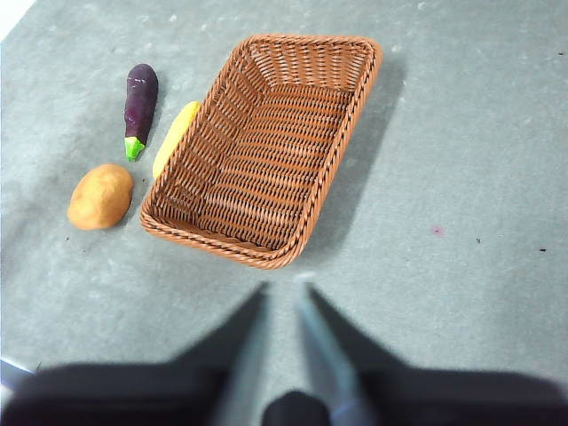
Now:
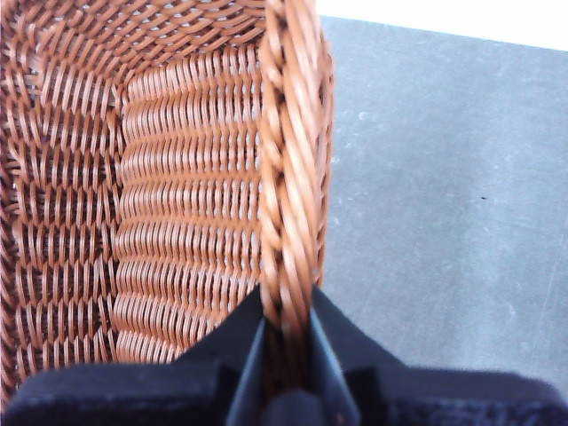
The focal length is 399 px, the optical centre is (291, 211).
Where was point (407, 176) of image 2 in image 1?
[473, 47]
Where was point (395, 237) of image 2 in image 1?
[463, 103]
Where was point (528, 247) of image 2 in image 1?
out of view
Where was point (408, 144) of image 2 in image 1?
[471, 19]
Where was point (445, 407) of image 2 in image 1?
on the gripper
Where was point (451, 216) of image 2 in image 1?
[524, 75]
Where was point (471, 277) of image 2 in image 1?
[552, 126]
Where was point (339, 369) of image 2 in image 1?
on the gripper
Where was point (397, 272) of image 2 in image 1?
[468, 133]
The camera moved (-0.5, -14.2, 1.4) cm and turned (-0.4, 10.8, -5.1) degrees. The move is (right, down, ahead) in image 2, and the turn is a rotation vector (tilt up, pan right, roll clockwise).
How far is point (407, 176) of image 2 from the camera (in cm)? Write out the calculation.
Match in image 1: (473, 47)
Lens distortion: small
Corrected for the turn = (473, 47) rotated by (0.4, -10.8, 5.1) degrees = (402, 67)
Shift in y = 67 - 176 = -109 px
Pixels from centre = 67 - 211 = -144 px
Depth = (focal length × move down - pixels from centre × move ahead) / shift = (399 × (-14.2) - (-144) × 1.4) / (-109) = (-5665.8 - (-201.6)) / (-109) = -5464.2 / (-109) = 50.1 cm
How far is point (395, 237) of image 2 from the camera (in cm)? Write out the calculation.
Match in image 1: (463, 103)
Lens distortion: small
Corrected for the turn = (463, 103) rotated by (0.4, -10.8, 5.1) degrees = (388, 118)
Shift in y = 118 - 237 = -119 px
Pixels from centre = 118 - 211 = -93 px
Depth = (focal length × move down - pixels from centre × move ahead) / shift = (399 × (-14.2) - (-93) × 1.4) / (-119) = (-5665.8 - (-130.2)) / (-119) = -5535.6 / (-119) = 46.5 cm
